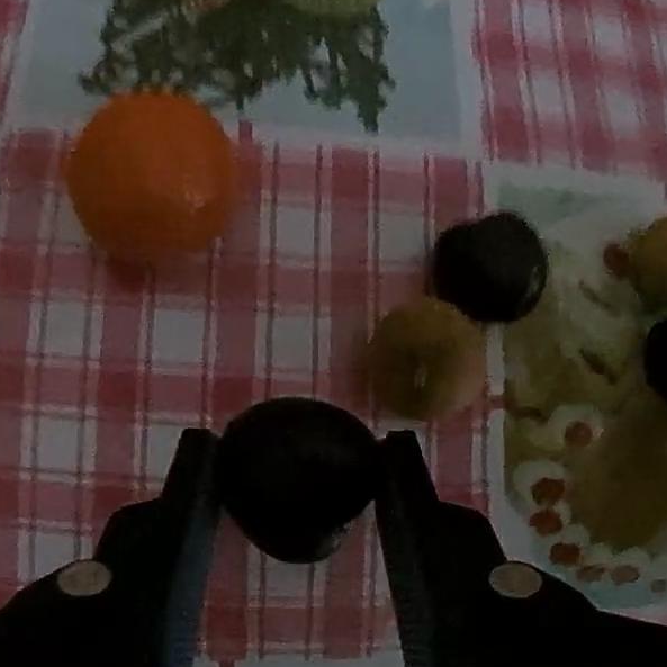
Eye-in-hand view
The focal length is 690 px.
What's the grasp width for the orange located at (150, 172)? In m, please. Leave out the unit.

0.04

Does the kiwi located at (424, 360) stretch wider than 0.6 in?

yes

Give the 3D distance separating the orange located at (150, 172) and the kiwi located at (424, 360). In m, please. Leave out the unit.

0.07

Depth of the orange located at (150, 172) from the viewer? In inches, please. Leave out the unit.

5

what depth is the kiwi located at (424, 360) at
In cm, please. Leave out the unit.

14

